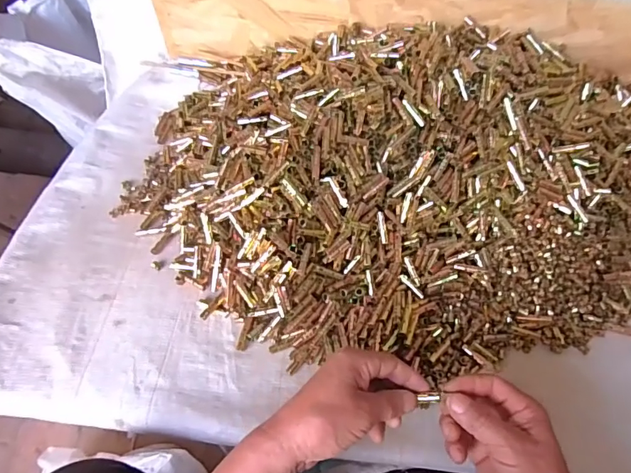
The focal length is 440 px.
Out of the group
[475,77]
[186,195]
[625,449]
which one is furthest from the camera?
[186,195]

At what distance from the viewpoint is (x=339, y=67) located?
597 mm

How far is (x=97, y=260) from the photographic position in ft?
1.943

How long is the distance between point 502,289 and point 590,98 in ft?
0.914

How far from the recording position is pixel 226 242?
560 millimetres

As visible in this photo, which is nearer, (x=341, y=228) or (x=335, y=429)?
(x=335, y=429)

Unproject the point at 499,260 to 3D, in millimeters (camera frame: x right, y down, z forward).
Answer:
(226, 30, 524)

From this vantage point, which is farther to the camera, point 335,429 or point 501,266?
point 501,266

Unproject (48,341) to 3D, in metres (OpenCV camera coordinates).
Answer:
(-0.296, 0.117, 0.526)

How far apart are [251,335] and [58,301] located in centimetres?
23.4

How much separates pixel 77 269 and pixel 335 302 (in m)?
0.325

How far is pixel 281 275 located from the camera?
1.717 ft

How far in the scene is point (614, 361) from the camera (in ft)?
1.627

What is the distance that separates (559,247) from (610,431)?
21.1 cm

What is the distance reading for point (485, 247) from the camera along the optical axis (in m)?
0.533

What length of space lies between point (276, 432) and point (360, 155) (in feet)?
1.103

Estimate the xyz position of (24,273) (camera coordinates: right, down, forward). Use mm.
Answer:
(-349, 45, 573)

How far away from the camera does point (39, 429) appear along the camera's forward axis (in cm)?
86.5

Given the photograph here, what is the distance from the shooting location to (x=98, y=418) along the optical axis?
470 mm

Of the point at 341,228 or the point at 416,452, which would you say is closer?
the point at 416,452

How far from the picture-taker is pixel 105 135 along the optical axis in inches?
28.19

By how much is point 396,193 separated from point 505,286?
176mm

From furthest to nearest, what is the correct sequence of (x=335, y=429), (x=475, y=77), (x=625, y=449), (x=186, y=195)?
1. (x=186, y=195)
2. (x=475, y=77)
3. (x=625, y=449)
4. (x=335, y=429)
